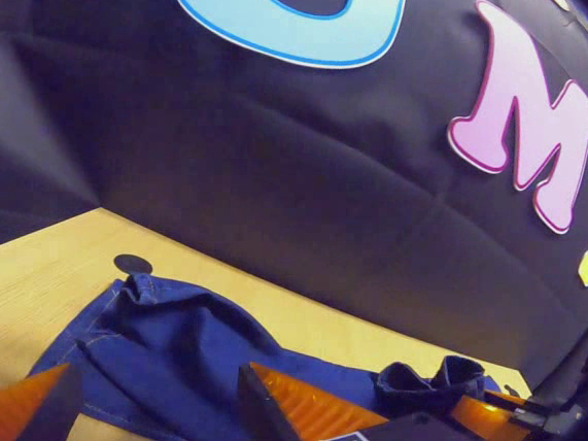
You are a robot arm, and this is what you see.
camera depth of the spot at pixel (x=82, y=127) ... 0.40m.
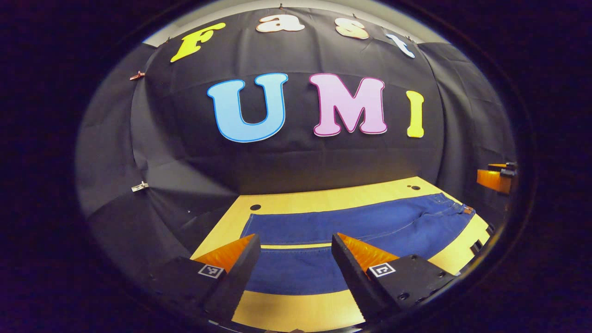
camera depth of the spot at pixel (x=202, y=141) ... 0.60m.
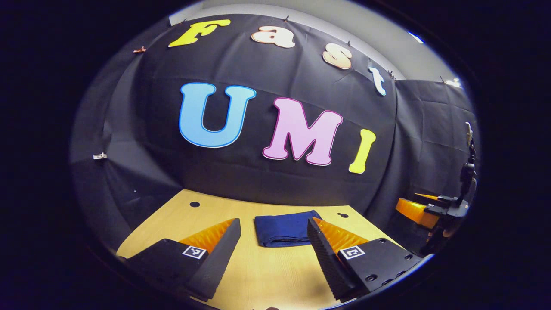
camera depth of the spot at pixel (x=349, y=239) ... 0.08m.
